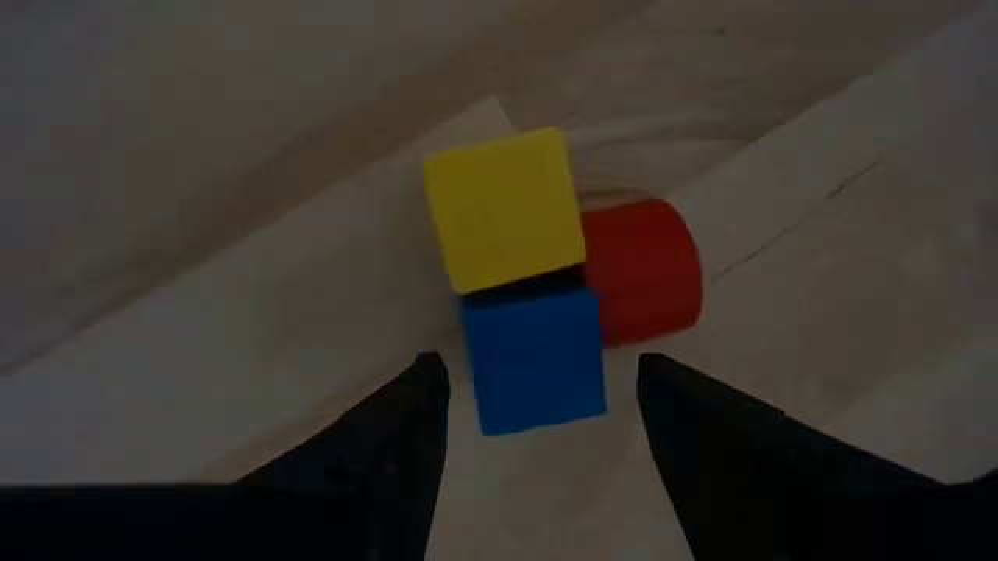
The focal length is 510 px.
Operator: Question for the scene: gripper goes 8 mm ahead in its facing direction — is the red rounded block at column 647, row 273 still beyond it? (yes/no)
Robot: Yes
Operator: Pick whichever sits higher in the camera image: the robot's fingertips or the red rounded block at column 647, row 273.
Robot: The red rounded block at column 647, row 273
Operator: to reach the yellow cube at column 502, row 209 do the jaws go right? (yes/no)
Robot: No
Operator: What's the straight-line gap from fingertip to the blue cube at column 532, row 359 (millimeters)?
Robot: 5 mm
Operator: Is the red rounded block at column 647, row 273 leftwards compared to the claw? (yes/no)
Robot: No
